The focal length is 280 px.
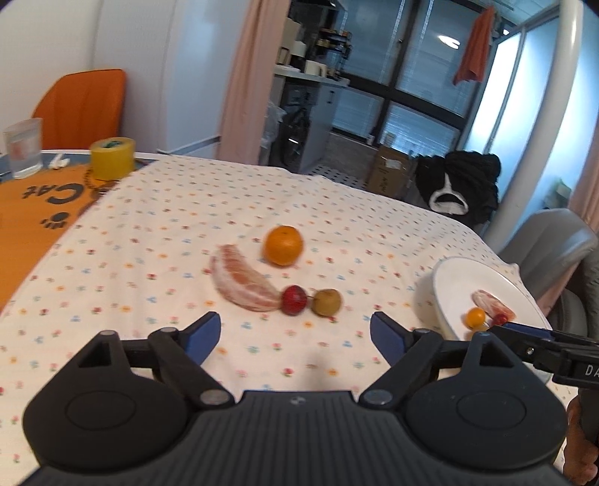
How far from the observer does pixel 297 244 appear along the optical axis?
28.6 centimetres

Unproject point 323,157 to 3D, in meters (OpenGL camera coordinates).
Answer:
(0.270, 0.966, -2.796)

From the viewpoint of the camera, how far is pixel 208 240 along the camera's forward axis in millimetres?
299

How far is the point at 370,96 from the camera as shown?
2417mm

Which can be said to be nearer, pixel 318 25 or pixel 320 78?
pixel 320 78

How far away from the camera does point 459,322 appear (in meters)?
0.280

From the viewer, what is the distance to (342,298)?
281 millimetres

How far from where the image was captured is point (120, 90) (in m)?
0.696

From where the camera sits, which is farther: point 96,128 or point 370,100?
point 370,100

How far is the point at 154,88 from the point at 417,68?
8.034 ft

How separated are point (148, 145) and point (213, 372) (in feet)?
3.039

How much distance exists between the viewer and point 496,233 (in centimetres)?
111.2

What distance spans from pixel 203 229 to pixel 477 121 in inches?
99.73

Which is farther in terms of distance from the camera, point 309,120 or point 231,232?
point 309,120

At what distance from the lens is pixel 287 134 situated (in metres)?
1.712

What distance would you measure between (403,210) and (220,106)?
88.9 centimetres

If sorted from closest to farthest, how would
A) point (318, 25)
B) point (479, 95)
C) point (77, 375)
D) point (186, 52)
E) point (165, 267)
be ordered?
point (77, 375) → point (165, 267) → point (186, 52) → point (479, 95) → point (318, 25)

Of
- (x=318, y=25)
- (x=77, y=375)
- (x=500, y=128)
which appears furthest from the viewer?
(x=318, y=25)

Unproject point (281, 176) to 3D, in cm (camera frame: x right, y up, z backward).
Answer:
(-2.8, 13.1, -48.6)

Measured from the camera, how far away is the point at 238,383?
18.3 centimetres

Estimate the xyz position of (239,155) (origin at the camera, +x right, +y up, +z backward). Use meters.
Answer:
(-0.266, 0.431, -1.206)

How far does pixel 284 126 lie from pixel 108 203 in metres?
1.507

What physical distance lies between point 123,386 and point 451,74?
299.5cm
